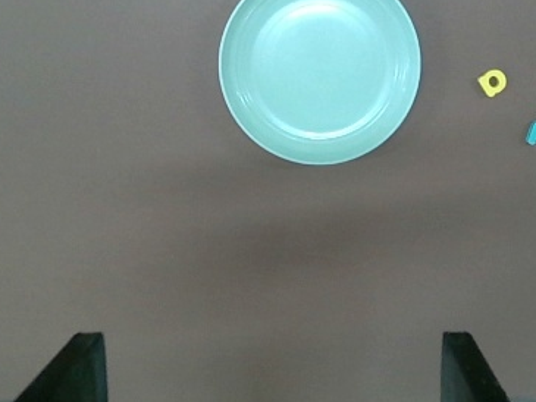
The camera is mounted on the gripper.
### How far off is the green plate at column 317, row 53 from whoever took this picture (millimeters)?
Looks like 573 mm.

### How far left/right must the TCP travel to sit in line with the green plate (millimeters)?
Something like 16 mm to the right.

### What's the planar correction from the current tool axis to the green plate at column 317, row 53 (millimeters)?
Move 16 mm to the right and 102 mm up.

